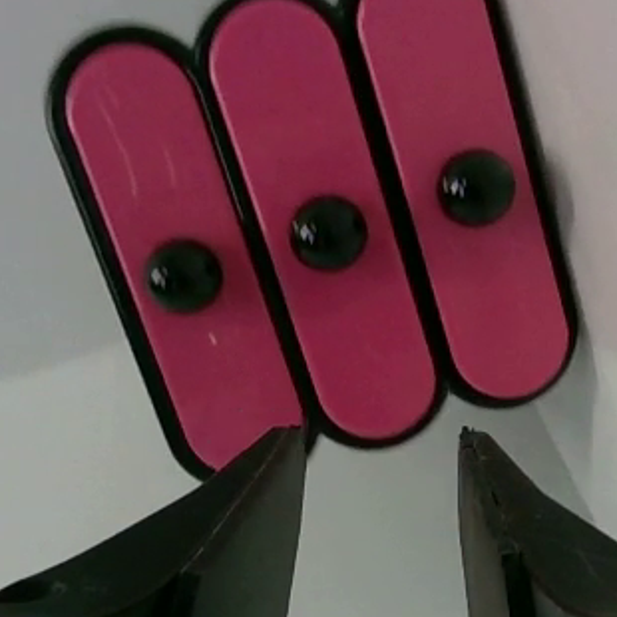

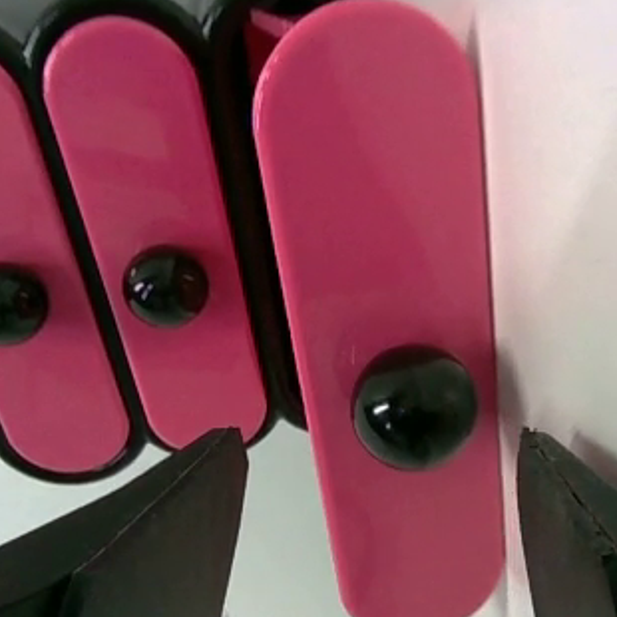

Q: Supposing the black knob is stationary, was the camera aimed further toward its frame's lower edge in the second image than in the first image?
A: no
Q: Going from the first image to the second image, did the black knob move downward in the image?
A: yes
